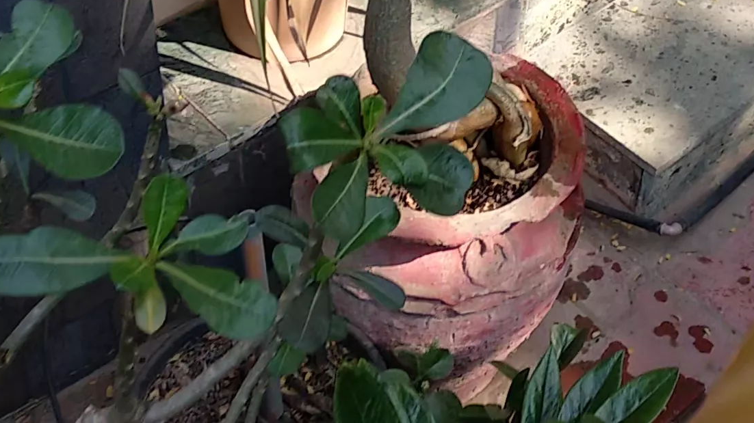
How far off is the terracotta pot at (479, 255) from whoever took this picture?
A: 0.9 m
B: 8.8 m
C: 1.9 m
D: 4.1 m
C: 1.9 m
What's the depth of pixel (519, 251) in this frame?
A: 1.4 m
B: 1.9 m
B: 1.9 m
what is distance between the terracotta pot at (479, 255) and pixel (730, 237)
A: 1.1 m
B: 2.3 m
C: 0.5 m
C: 0.5 m
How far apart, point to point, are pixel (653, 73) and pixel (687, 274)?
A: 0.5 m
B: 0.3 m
B: 0.3 m
